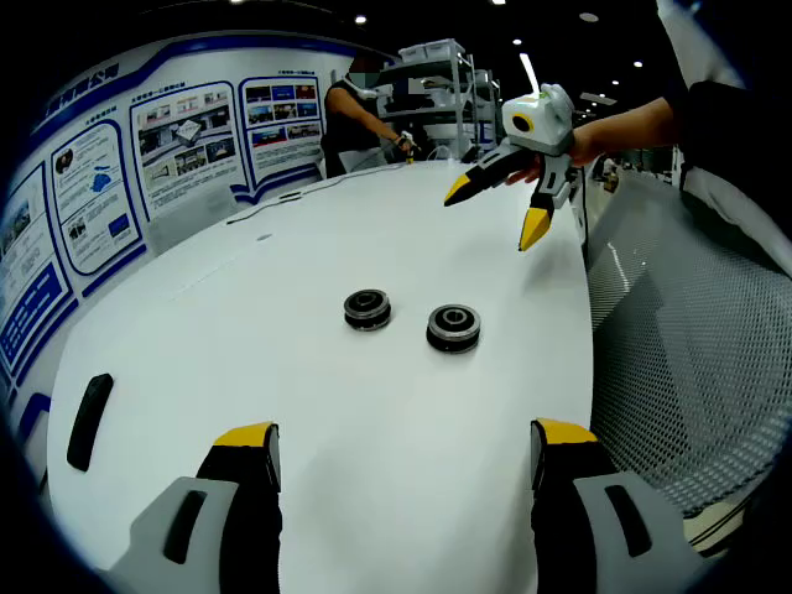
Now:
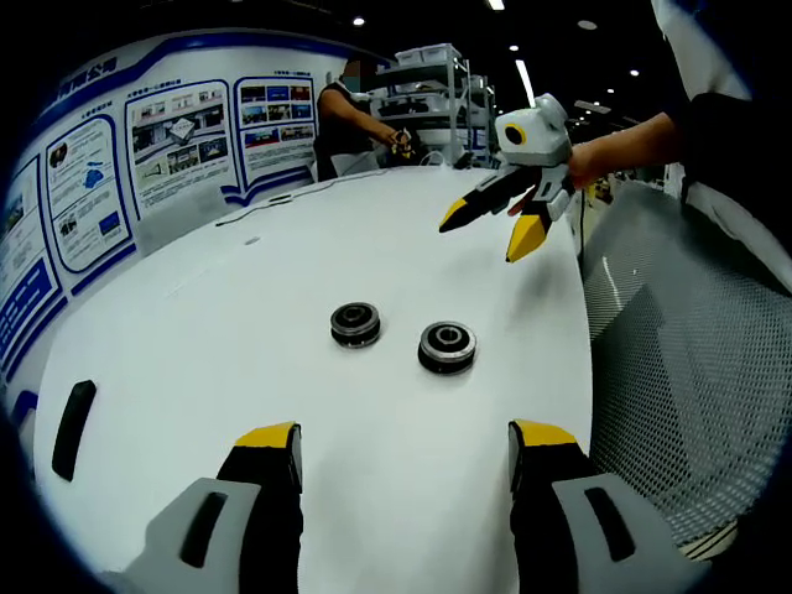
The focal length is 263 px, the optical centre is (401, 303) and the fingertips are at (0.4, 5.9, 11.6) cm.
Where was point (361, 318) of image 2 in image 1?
[373, 303]
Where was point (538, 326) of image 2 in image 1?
[542, 307]
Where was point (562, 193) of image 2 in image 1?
[566, 185]
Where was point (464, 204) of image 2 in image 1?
[467, 182]
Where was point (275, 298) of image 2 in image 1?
[289, 289]
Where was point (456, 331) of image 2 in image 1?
[461, 312]
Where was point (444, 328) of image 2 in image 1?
[450, 310]
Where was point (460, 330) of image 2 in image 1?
[465, 311]
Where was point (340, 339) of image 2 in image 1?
[353, 323]
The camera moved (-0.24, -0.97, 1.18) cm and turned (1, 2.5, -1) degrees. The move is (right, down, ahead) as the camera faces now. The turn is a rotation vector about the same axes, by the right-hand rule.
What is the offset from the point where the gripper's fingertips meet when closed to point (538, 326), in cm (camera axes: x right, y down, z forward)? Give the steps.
Match in image 1: (542, 307)
Lens distortion: too large to triangulate
Estimated depth: about 22.2 cm
Right of the camera: about 12.9 cm
Down from the camera: about 2.1 cm
From the fingertips = (right, down, depth) - fingertips = (12.9, 2.1, 22.2) - (0.4, 5.9, 11.6) = (12.5, -3.8, 10.6) cm
Would the fingertips close on that exact spot? no
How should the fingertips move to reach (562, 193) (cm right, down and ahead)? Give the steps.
Match in image 1: (566, 185)
Lens distortion: too large to triangulate
Estimated depth: about 20.0 cm
Right of the camera: about 15.4 cm
Down from the camera: about -10.5 cm
From the fingertips = (right, down, depth) - fingertips = (15.4, -10.5, 20.0) - (0.4, 5.9, 11.6) = (15.0, -16.4, 8.4) cm
Would the fingertips close on that exact spot? no
